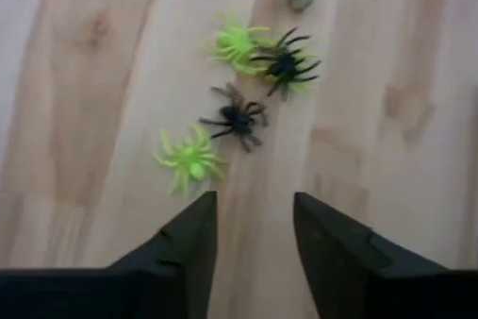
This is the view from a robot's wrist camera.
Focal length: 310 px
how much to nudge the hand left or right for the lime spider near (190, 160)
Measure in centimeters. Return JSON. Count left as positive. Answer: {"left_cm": 2.7}
